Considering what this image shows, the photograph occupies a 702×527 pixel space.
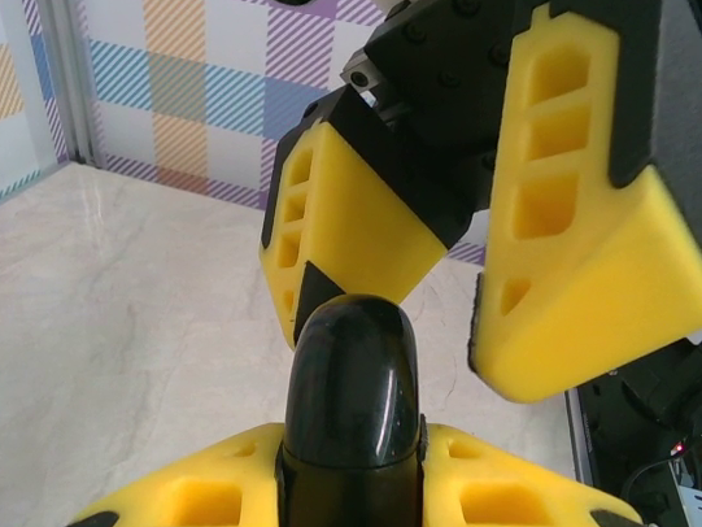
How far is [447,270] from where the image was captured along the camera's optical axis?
668 millimetres

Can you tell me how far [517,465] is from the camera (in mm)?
72

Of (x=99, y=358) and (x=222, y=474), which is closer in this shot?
(x=222, y=474)

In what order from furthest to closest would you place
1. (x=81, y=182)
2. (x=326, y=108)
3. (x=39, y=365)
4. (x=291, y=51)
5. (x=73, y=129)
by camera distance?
(x=73, y=129) > (x=81, y=182) > (x=291, y=51) > (x=39, y=365) > (x=326, y=108)

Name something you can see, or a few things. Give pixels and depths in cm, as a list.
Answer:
- glossy black case (351,408): 6.9 cm

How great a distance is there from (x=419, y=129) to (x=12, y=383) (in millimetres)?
445

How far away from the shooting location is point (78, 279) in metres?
0.55

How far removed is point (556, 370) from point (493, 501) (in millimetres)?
25

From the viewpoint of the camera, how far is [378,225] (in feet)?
0.47

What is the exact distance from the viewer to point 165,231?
25.55 inches

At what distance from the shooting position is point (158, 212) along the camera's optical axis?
68.0 centimetres

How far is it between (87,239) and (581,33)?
63.7 cm

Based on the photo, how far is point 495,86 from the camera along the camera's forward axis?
0.13m

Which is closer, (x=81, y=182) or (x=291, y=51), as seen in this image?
(x=291, y=51)

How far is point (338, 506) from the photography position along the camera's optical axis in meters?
0.07

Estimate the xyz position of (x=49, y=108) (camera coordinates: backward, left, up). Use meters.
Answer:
(-0.739, 0.441, 0.227)

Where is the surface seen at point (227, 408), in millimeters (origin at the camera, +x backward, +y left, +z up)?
(-449, 109, -128)

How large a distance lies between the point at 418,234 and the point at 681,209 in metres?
0.09
